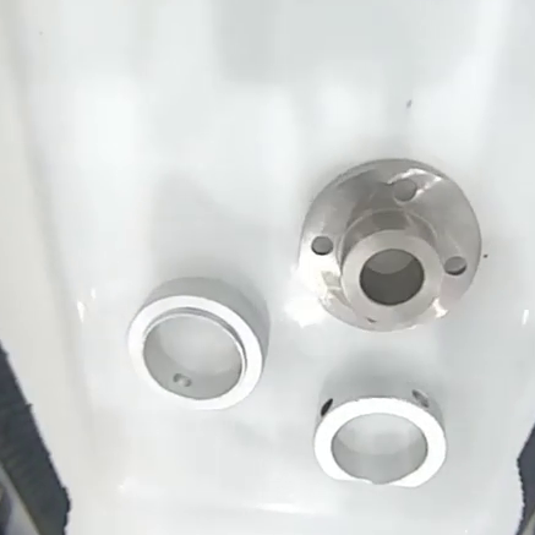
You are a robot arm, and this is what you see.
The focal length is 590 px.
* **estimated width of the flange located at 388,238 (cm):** 5.5
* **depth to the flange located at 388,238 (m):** 0.163
